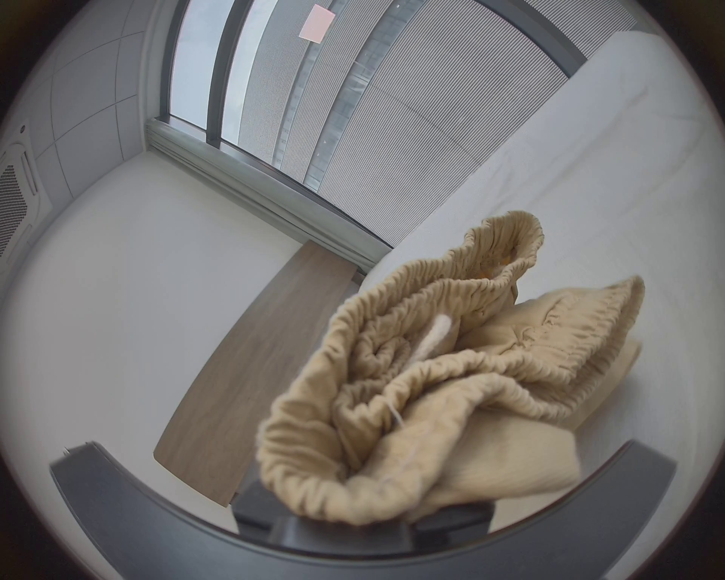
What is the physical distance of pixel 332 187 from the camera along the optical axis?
43.29 inches

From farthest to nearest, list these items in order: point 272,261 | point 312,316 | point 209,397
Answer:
point 272,261
point 312,316
point 209,397

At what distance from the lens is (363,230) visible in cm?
112.4

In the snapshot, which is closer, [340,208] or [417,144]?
[417,144]

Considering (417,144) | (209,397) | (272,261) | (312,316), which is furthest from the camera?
(272,261)

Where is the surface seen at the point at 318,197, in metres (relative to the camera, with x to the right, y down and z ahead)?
(-0.276, -0.596, 1.169)

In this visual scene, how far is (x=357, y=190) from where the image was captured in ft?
3.456

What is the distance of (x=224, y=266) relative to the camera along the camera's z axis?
1.002 m

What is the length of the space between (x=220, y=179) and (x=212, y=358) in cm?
113.9

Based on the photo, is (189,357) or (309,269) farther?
(309,269)

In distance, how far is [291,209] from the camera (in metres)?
1.078

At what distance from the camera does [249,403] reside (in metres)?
0.712

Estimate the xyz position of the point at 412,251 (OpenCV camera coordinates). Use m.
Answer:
(0.200, -0.155, 0.750)

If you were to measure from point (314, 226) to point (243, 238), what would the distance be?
1.606ft

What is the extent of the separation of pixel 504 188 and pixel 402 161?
2.066 feet

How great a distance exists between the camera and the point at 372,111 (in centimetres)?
72.3

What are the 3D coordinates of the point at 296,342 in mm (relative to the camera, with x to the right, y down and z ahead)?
(-326, 254, 928)

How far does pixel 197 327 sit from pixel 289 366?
517 mm

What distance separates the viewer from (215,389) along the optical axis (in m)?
0.679

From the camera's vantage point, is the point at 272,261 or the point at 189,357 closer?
the point at 189,357

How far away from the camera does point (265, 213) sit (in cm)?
118.2

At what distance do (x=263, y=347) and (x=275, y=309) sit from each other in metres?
0.208

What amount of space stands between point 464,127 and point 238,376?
4.848 feet
